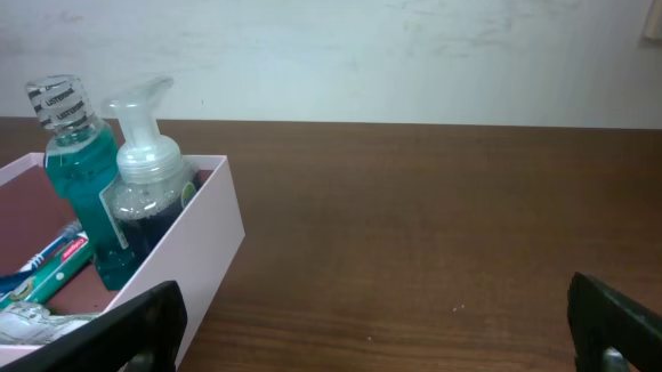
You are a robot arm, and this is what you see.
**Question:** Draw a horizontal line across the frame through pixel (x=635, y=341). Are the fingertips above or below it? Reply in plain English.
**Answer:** In the frame, the fingertips are above pixel (x=635, y=341).

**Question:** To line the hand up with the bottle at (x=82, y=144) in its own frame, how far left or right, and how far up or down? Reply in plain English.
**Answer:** It's 8.0 in to the left and 1.0 in down.

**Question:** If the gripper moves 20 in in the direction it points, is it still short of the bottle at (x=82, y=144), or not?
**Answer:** nope

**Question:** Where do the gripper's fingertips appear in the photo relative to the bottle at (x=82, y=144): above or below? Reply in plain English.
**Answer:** The gripper's fingertips appear below the bottle at (x=82, y=144) in the photo.

